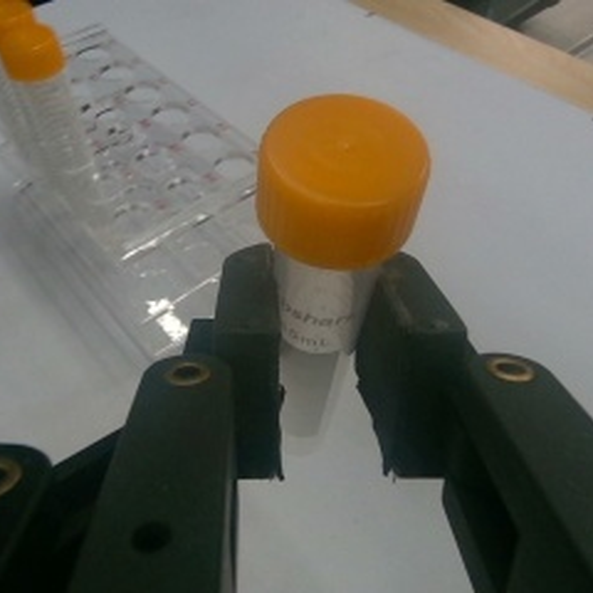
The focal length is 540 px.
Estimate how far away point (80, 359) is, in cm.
24.6
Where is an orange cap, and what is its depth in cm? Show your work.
Position in the image: (30, 45)
Opposite edges: (3, 64), (57, 41)
Apparent size = √((57 - 3)² + (64 - 41)²) = 59 px
Physical size ≈ 2.0 cm
Distance from the camera = focal length · physical size / apparent size = 540 · 2.0 / 59 = 18.3 cm
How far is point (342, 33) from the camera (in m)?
0.424
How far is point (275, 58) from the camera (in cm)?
40.1
